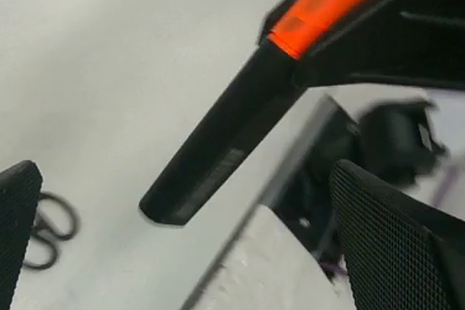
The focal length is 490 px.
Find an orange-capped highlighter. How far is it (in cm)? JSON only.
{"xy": [263, 91], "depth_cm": 15.0}
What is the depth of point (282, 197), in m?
0.52
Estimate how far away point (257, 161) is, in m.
0.53
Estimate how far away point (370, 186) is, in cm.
12.3
